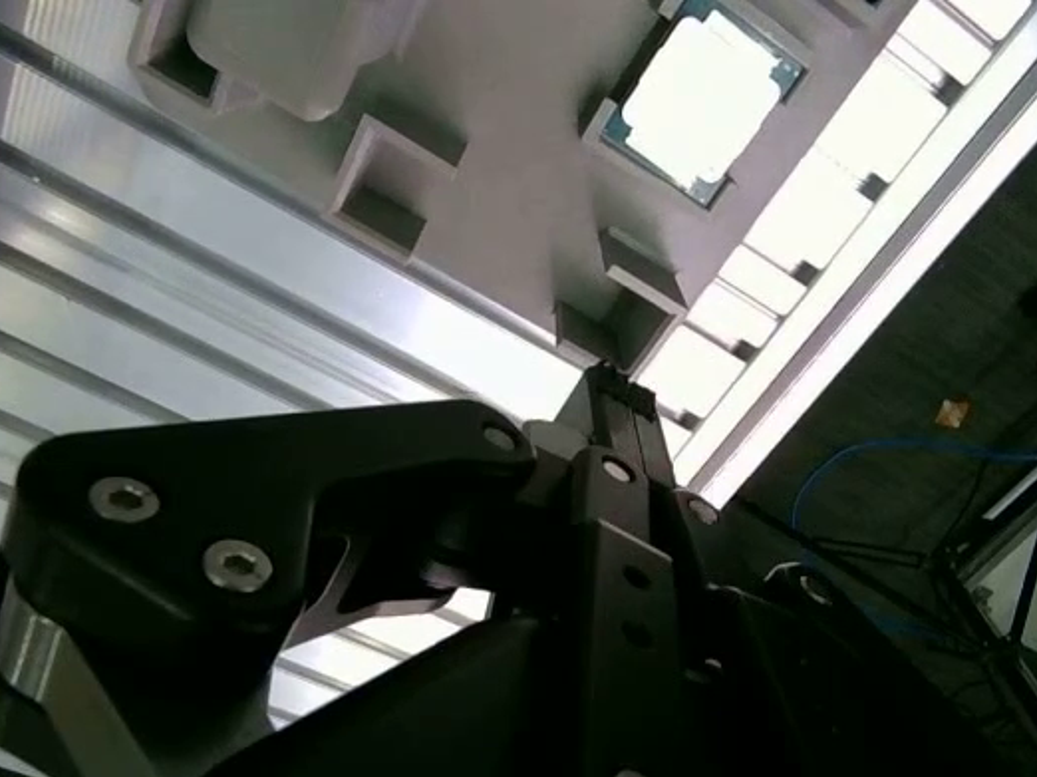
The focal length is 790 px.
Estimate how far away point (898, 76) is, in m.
0.278
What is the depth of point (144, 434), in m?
0.086
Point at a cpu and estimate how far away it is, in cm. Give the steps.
Position in the image: (706, 96)
Edges: (648, 64), (751, 138)
Size in the image = √((751 - 648)² + (138 - 64)²) = 127 px
Real size ≈ 4.3 cm
Distance = focal length × real size / size in the image = 790 × 4.3 / 127 = 26.7 cm
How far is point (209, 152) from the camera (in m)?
0.290
